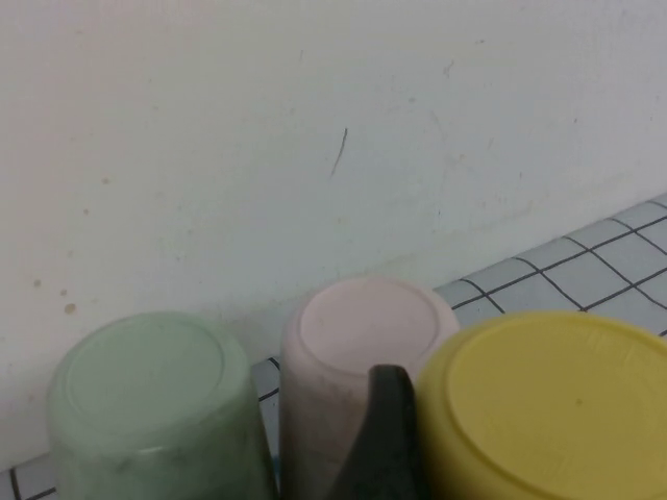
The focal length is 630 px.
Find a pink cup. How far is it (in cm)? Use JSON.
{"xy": [354, 365], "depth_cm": 18.0}
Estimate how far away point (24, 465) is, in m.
0.358
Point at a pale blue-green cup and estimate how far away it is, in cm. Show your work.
Location: (157, 407)
Edge pixels: (48, 406), (258, 406)
Size in pixels = 258 - 48 = 210 px
Actual size ≈ 5.4 cm
Distance from the camera = focal length * actual size / size in pixels = 630 * 5.4 / 210 = 16.2 cm
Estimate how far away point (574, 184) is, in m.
0.446
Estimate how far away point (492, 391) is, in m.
0.095
